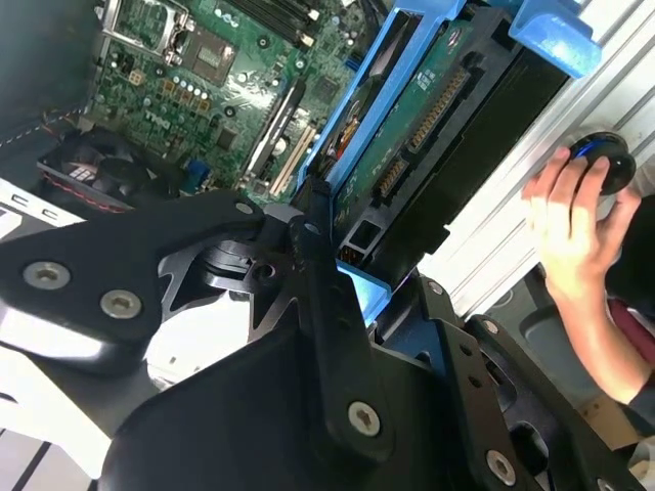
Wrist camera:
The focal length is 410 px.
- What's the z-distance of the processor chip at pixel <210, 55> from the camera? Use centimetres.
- 38.0 centimetres
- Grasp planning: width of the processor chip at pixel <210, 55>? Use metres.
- 0.043 metres
